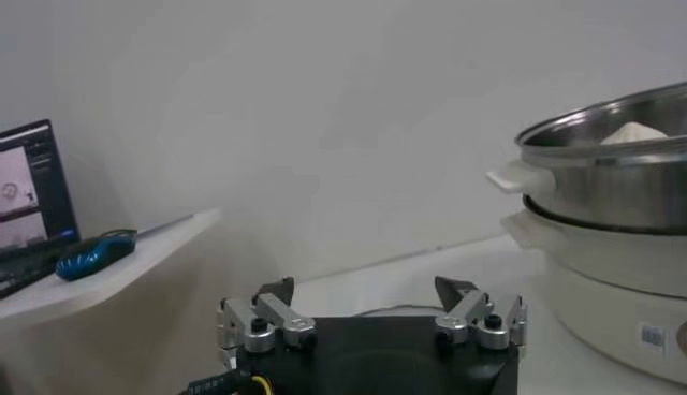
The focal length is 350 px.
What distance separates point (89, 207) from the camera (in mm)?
767

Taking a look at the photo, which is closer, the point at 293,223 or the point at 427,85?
the point at 427,85

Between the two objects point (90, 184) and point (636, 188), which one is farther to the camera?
point (90, 184)

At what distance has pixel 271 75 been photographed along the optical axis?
662mm

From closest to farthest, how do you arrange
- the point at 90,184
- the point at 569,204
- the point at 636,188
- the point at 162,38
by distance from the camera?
1. the point at 636,188
2. the point at 569,204
3. the point at 162,38
4. the point at 90,184

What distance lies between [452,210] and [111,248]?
56.2 centimetres

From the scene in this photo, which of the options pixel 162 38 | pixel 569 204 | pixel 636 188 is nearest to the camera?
pixel 636 188

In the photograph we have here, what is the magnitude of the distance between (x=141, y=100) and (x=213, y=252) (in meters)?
0.34

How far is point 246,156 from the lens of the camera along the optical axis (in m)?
0.70

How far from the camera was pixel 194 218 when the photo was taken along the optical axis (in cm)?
61.3

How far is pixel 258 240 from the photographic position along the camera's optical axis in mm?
747

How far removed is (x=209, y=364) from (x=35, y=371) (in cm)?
47.9

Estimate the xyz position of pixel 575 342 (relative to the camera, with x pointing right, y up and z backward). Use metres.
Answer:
(0.247, -0.153, -0.376)

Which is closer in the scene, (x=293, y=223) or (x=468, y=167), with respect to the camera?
(x=468, y=167)

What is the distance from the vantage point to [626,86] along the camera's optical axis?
60.2 centimetres

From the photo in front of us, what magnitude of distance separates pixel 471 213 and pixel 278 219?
0.39 metres

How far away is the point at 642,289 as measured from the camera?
287 mm

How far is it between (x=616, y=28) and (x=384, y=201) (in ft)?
1.60

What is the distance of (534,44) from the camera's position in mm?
601

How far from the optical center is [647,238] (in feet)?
0.87

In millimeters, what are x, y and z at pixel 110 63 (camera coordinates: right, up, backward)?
(-468, 270, -689)

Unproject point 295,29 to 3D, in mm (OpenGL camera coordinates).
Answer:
(-93, 311, -638)

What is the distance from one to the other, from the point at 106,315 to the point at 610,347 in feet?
3.19
